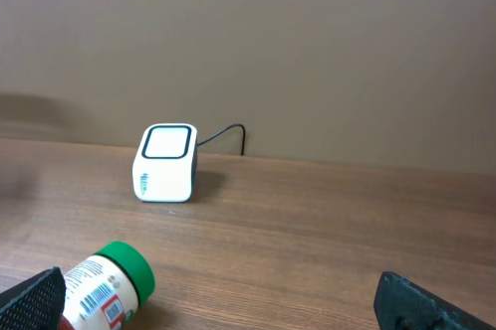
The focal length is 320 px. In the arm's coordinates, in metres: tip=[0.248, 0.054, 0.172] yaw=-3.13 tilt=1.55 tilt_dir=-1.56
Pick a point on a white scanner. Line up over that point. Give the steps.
White scanner: at (164, 167)
Where the gripper would land: below the picture
Gap right in the picture ≈ -0.085 m
Gap up in the picture ≈ 0.359 m
Picture right, in the arm's axes = (cos(yaw), sin(yaw)) = (cos(-3.13), sin(-3.13)) = (-1.000, -0.012)
Picture up, in the arm's axes = (-sin(yaw), cos(yaw)) = (0.012, -1.000)
Move = gap right · picture right + gap up · picture up = -0.085 · (-1.000, -0.012) + 0.359 · (0.012, -1.000) = (0.089, -0.358) m
Target = tip + move = (0.248, 0.054) + (0.089, -0.358) = (0.337, -0.304) m
Distance to move = √(0.089² + (-0.358)²) = 0.369 m
Lined up to begin with (within 0.02 m)? 0.369 ≥ 0.02, so no
